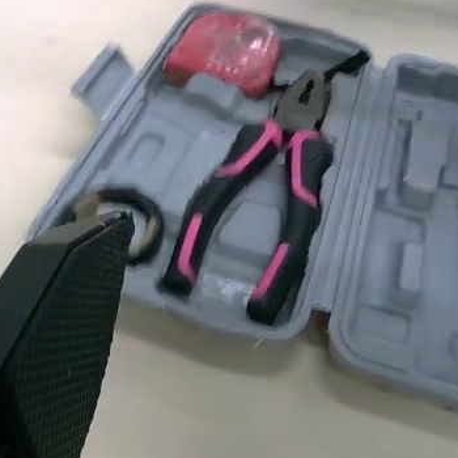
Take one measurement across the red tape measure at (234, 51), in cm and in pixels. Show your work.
True size ~ 5.7 cm
Opposite edges: (178, 41), (276, 60)
Apparent size = sqrt((276 - 178)**2 + (60 - 41)**2) = 100 px
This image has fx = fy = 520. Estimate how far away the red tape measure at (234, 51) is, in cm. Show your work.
Depth = focal length * true size / apparent size = 520 * 5.7 / 100 = 29.6 cm
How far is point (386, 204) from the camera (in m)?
0.242
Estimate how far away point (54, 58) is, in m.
0.309
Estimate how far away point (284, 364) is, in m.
0.202
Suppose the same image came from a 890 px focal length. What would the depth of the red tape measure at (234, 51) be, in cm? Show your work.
Depth = focal length * true size / apparent size = 890 * 5.7 / 100 = 50.7 cm
